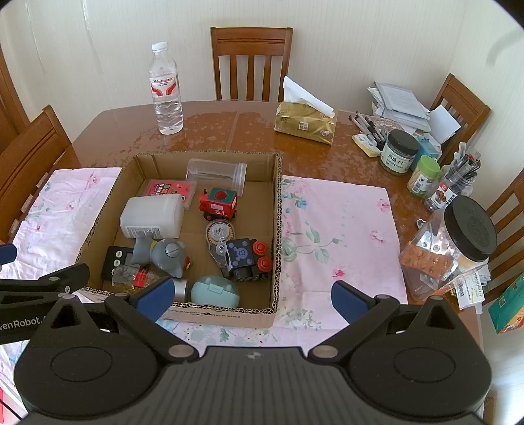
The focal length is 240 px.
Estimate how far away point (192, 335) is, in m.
0.28
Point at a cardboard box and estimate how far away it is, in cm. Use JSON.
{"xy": [277, 229], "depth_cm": 28.0}
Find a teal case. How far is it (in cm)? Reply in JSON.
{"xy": [215, 290], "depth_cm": 27.6}
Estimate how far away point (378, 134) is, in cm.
51.7
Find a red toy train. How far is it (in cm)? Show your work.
Pixel: (218, 203)
Edges: (217, 187), (219, 218)
Apparent span = √((219 − 217)² + (218 − 187)²) = 31 px
Real span ≈ 4.3 cm
Depth = focal length × real span / apparent span = 240 × 4.3 / 31 = 33.3 cm
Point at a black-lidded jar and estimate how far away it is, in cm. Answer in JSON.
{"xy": [458, 242], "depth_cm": 21.0}
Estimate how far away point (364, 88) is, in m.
1.09
